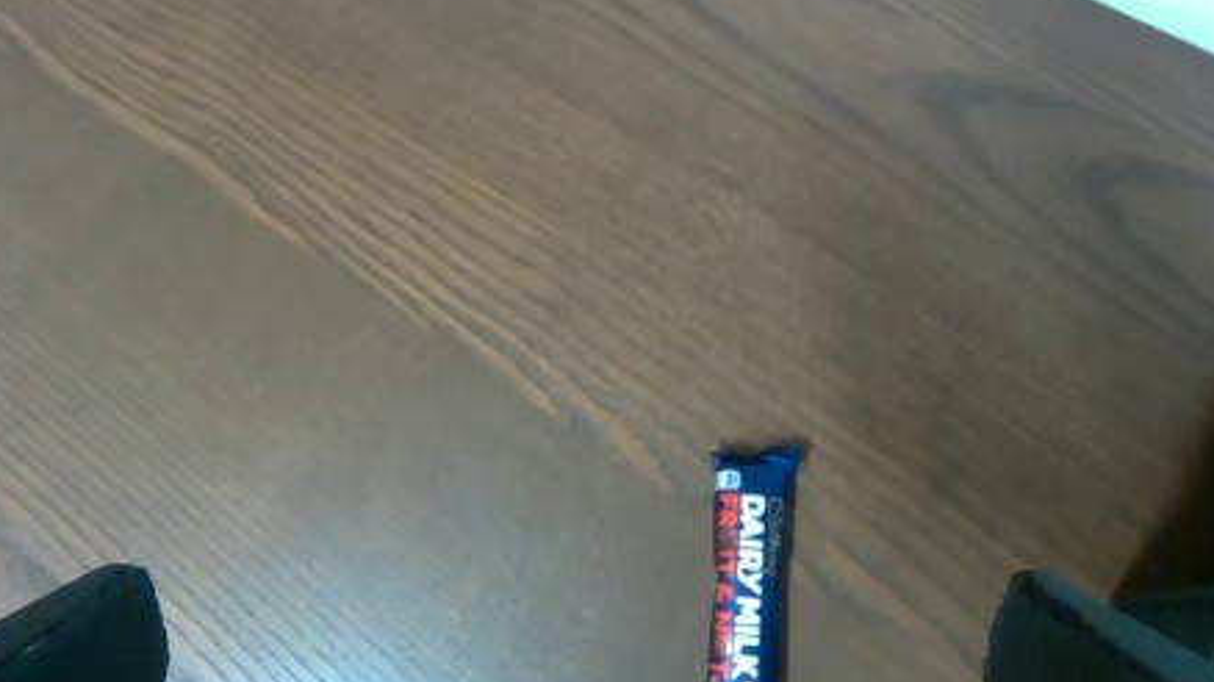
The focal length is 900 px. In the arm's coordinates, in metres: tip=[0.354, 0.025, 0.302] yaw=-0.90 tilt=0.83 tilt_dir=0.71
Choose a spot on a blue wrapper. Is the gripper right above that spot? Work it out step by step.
Blue wrapper: pixel (755, 475)
Spot straight below the gripper: (587, 642)
Gap right in the image ≈ 0.072 m
Gap up in the image ≈ 0.068 m
Image right, in the arm's axes = (cos(yaw), sin(yaw)) = (cos(-0.90), sin(-0.90)) = (0.622, -0.783)
Image up, in the arm's axes = (-sin(yaw), cos(yaw)) = (0.783, 0.622)
Move = gap right × image right + gap up × image up = 0.072 × (0.622, -0.783) + 0.068 × (0.783, 0.622) = (0.098, -0.014) m
Goal = tip + move = (0.354, 0.025) + (0.098, -0.014) = (0.452, 0.011) m
Distance to move = √(0.098² + (-0.014)²) = 0.099 m
Lined up (within 0.02 m)? 0.099 ≥ 0.02, so no
